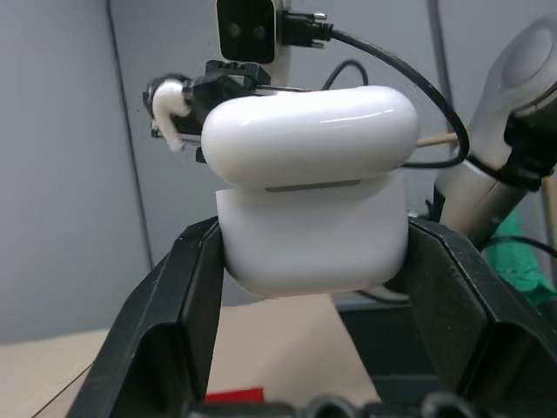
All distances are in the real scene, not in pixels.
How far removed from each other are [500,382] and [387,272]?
3.2 centimetres

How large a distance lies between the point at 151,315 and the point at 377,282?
0.055m

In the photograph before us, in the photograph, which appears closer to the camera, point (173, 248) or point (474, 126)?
point (173, 248)

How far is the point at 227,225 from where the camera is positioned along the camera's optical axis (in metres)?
0.089

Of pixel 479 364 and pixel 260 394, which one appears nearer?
pixel 479 364

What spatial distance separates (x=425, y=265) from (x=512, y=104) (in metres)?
0.235

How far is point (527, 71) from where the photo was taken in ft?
0.771

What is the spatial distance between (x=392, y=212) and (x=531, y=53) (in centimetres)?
23.7

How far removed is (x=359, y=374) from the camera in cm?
36.2

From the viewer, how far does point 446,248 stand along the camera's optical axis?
7.3 centimetres

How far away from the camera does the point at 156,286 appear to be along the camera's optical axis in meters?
0.065

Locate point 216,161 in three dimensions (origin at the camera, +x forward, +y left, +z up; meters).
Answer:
(0.077, 0.014, 0.011)

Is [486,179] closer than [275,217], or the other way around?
[275,217]

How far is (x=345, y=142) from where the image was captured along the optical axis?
0.073 metres

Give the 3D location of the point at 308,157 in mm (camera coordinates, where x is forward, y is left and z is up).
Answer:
(75, -6, 12)

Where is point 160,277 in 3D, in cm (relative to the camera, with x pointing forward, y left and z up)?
(6.8, 2.4, -1.3)

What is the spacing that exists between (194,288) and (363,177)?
4.6 centimetres

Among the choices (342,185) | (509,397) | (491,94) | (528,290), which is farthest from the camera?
(528,290)

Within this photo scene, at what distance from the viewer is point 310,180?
8.1 cm

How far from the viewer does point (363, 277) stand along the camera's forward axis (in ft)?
0.282

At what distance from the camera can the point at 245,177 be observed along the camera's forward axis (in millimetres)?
79

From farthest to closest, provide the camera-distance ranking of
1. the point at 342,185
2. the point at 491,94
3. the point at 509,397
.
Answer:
the point at 491,94 > the point at 342,185 > the point at 509,397
